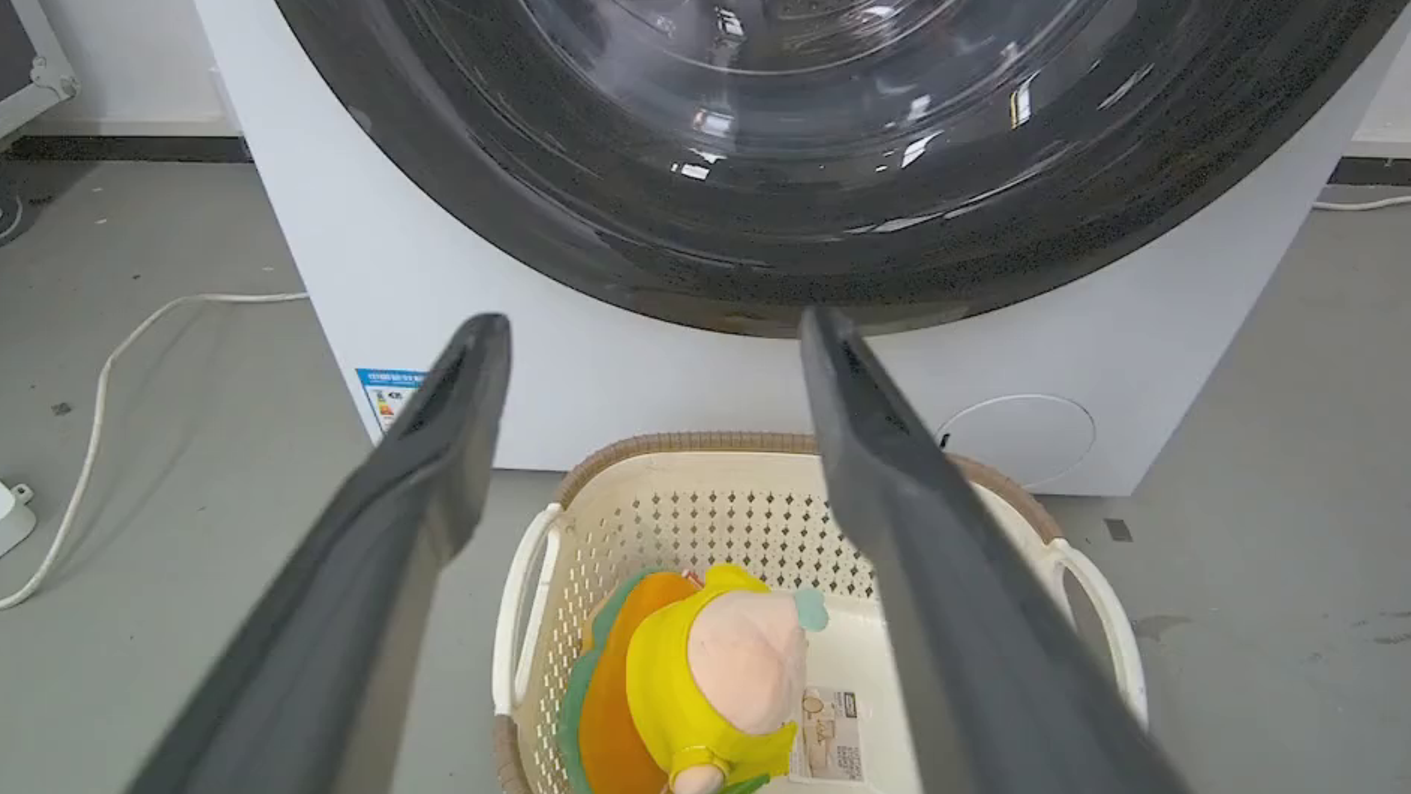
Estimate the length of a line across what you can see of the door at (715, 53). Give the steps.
Real size ≈ 46.8 cm
Endpoints: (307, 53), (1369, 53)
Size in the image = 1369 - 307 = 1062 px
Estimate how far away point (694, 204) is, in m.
0.385
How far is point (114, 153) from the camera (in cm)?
109.9
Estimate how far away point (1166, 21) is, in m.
0.310
